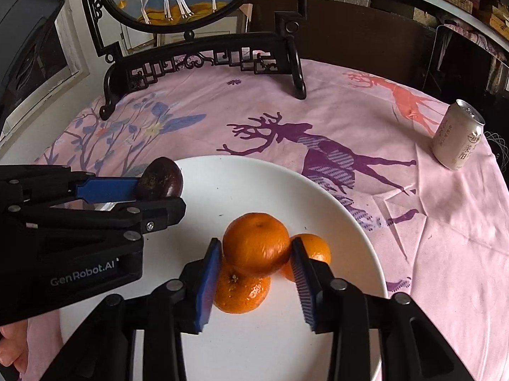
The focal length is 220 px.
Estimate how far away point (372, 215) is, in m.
0.182
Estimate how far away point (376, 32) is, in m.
0.639
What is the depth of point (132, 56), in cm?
31.7
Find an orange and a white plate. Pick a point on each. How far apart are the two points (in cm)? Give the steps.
Orange: pixel (255, 241), depth: about 10.2 cm
White plate: pixel (257, 364), depth: about 11.6 cm
Gap in the image plane: about 9.8 cm
Depth gap = 11.6 - 10.2 = 1.4 cm
Total distance = sqrt(gap in the image plane^2 + depth gap^2) = sqrt(9.8^2 + 1.4^2) = 9.9 cm
